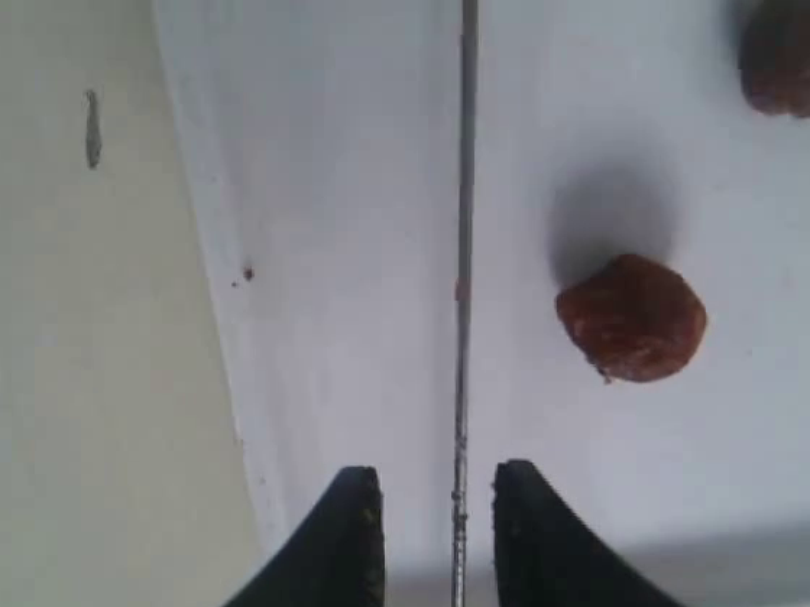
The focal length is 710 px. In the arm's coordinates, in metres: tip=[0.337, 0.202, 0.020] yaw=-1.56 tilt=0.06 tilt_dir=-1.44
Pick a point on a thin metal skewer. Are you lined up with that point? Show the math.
Thin metal skewer: at (465, 101)
Where the gripper would land: (423, 428)
Error right in the picture ≈ 0.006 m
Error up in the picture ≈ 0.066 m
Picture right, in the arm's axes = (cos(yaw), sin(yaw)) = (cos(-1.56), sin(-1.56)) = (0.011, -1.000)
Picture up, in the arm's axes = (-sin(yaw), cos(yaw)) = (1.000, 0.011)
Move = error right * picture right + error up * picture up = 0.006 * (0.011, -1.000) + 0.066 * (1.000, 0.011) = (0.066, -0.005) m
Target = tip + move = (0.337, 0.202) + (0.066, -0.005) = (0.403, 0.197) m
Distance to move = sqrt(0.066^2 + (-0.005)^2) = 0.066 m
Lined up (within 0.02 m)? 0.066 >= 0.02, so no
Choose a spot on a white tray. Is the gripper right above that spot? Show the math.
White tray: at (735, 476)
Where the gripper would land: (423, 428)
Error right in the picture ≈ 0.069 m
Error up in the picture ≈ -0.012 m
Picture right, in the arm's axes = (cos(yaw), sin(yaw)) = (cos(-1.56), sin(-1.56)) = (0.011, -1.000)
Picture up, in the arm's axes = (-sin(yaw), cos(yaw)) = (1.000, 0.011)
Move = error right * picture right + error up * picture up = 0.069 * (0.011, -1.000) + (-0.012) * (1.000, 0.011) = (-0.011, -0.069) m
Target = tip + move = (0.337, 0.202) + (-0.011, -0.069) = (0.326, 0.133) m
Distance to move = sqrt((-0.011)^2 + (-0.069)^2) = 0.070 m
Lined up (within 0.02 m)? 0.070 >= 0.02, so no
